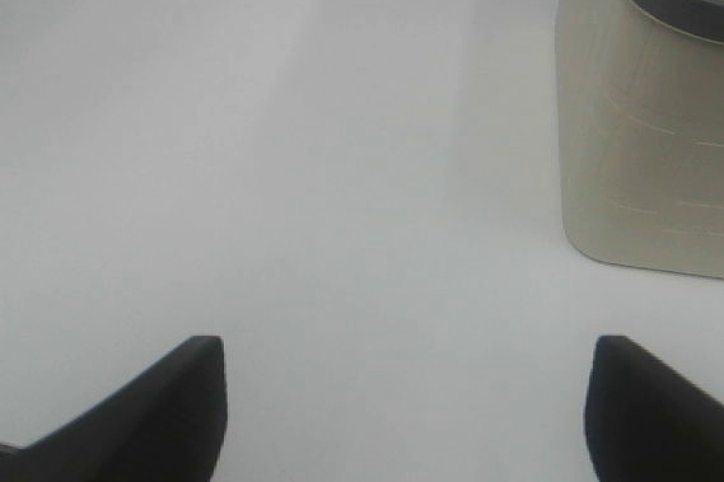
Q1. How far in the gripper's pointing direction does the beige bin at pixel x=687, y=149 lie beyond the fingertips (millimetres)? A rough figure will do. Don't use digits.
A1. Two hundred thirty-seven millimetres.

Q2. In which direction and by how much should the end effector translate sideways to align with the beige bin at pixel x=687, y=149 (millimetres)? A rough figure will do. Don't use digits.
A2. Right: one hundred fifty-nine millimetres.

